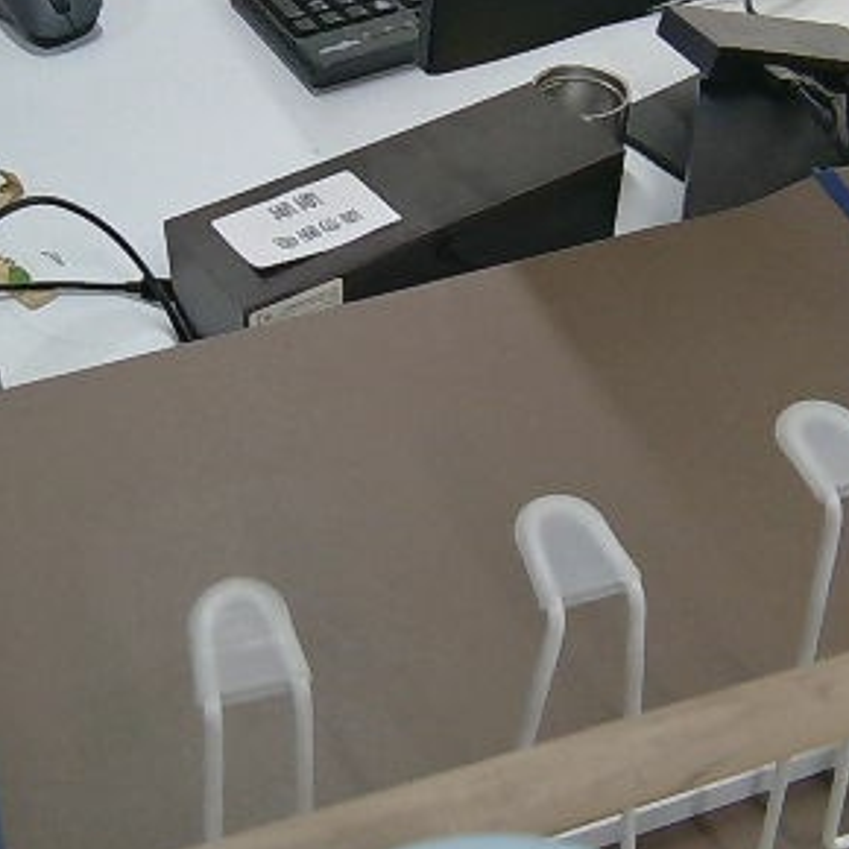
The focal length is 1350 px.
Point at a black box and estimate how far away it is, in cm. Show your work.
Pixel: (505, 180)
Edge pixels: (171, 260), (622, 147)
Apparent size = √((622 − 171)² + (260 − 147)²) = 465 px
True size ≈ 23.8 cm
Depth = focal length × true size / apparent size = 1350 × 23.8 / 465 = 69.1 cm
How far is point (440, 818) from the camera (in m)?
0.209
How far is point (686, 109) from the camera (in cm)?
82.8
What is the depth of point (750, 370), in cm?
52.5
